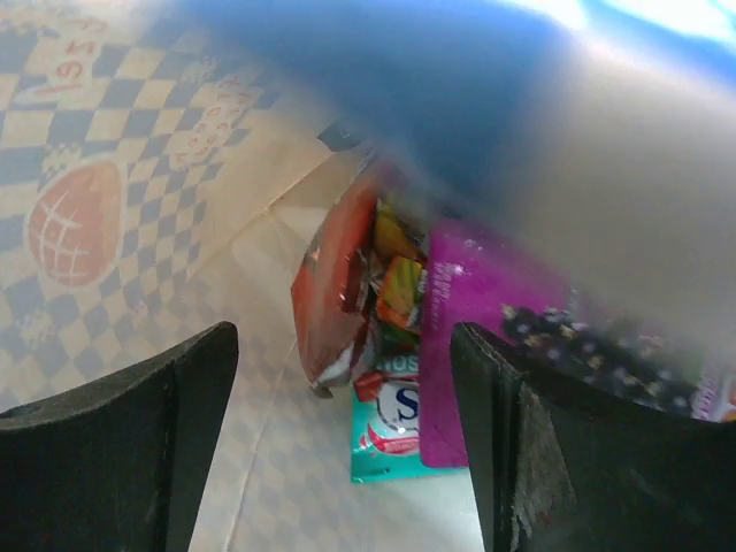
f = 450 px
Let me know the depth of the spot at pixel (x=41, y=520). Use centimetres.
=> 6.1 cm
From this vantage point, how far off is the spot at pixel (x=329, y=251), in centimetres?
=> 19.3 cm
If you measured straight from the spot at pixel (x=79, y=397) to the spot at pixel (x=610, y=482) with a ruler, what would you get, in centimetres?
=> 9.0 cm
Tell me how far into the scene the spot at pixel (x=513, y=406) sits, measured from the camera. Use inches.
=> 3.6 in
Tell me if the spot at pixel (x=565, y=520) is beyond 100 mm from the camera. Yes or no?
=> no
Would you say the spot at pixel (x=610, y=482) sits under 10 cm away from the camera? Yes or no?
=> yes
